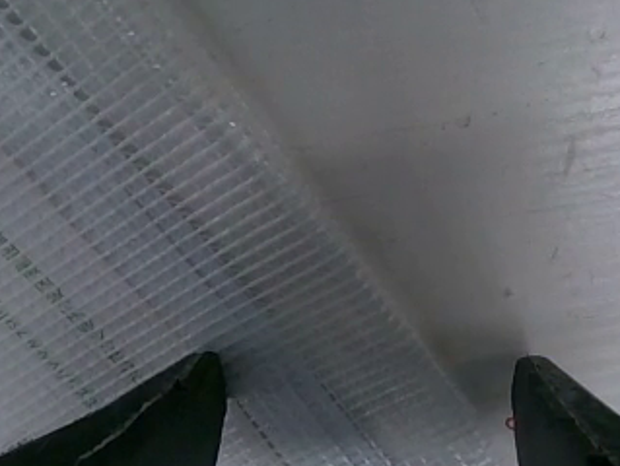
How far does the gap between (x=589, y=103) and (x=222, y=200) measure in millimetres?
66

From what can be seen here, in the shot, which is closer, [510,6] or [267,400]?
[510,6]

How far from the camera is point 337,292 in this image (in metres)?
0.144

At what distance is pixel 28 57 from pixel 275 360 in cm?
6.9

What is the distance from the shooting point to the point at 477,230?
0.137m

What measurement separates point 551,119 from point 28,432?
0.122 m

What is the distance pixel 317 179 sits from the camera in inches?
5.34

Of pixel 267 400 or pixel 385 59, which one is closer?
pixel 385 59

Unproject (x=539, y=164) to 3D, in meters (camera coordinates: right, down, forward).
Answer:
(0.040, -0.012, 0.131)

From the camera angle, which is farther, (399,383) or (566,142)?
(399,383)

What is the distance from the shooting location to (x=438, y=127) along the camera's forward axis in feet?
0.425

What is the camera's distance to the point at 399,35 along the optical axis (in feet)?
0.407

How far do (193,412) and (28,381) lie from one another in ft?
0.157

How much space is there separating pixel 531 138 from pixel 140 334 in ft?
0.270

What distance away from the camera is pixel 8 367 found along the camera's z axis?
0.515 feet

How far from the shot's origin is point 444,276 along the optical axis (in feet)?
0.463

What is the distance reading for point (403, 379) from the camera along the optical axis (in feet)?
0.496

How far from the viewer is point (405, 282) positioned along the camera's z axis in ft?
0.467

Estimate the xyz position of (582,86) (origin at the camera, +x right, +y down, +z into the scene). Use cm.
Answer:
(4.5, -2.4, 12.5)

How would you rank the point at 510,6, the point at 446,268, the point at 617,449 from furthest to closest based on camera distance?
the point at 446,268 > the point at 510,6 > the point at 617,449

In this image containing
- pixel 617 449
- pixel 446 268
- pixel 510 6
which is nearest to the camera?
pixel 617 449

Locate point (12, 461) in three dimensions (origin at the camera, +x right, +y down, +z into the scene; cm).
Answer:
(-3.6, 2.8, 9.4)
